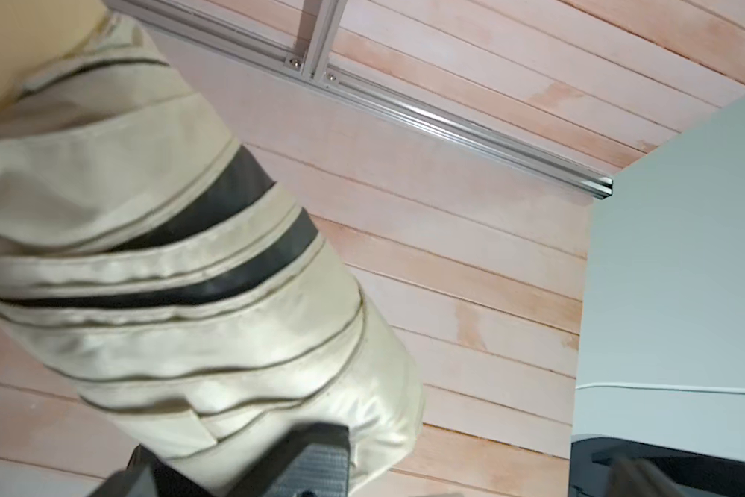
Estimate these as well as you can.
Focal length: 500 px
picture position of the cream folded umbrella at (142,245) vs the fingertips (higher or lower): higher
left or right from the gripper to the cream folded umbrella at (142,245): left
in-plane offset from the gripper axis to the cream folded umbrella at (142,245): 5cm to the left, 4cm up
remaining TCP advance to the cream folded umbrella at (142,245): 2cm
